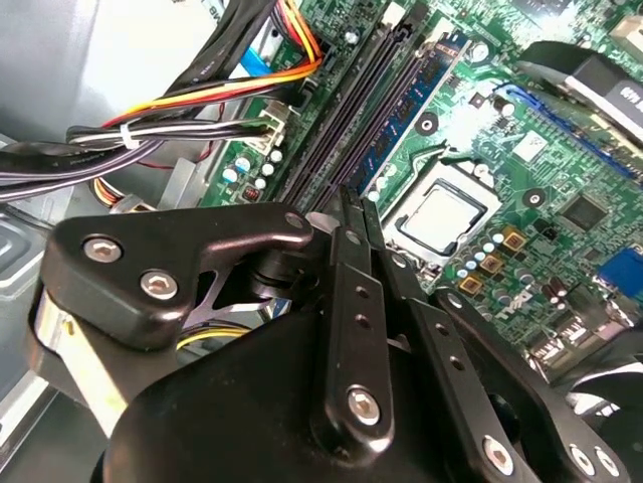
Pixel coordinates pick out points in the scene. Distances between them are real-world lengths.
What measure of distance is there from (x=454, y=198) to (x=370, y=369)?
0.160 metres

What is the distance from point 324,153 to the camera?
20.3 centimetres

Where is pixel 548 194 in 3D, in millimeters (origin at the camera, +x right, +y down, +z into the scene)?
(124, -24, 215)

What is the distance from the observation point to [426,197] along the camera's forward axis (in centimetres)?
21.4

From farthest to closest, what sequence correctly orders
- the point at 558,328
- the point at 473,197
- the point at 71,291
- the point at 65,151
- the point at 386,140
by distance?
the point at 558,328 > the point at 473,197 > the point at 386,140 > the point at 65,151 > the point at 71,291

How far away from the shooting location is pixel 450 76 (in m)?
0.187

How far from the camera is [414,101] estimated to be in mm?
177

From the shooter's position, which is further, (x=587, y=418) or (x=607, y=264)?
(x=607, y=264)

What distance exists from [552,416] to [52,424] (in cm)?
24.6

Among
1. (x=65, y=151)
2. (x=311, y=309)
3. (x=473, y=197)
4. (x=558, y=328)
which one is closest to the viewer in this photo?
(x=311, y=309)

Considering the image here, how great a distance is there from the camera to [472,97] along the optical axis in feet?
0.626

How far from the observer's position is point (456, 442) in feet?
0.221

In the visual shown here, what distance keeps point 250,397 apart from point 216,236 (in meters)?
0.042

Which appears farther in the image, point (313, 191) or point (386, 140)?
point (313, 191)

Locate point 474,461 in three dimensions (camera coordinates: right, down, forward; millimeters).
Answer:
(25, 35, 63)

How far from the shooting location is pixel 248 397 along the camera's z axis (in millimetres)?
65

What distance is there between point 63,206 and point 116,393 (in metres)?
0.150

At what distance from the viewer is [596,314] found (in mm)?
229

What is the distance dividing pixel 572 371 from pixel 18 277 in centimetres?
27.0

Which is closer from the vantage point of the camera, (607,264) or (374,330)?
(374,330)

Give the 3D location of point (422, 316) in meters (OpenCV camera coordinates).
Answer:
(0.025, 0.019, 0.098)

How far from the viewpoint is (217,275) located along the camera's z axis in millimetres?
99

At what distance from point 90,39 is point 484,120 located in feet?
0.670
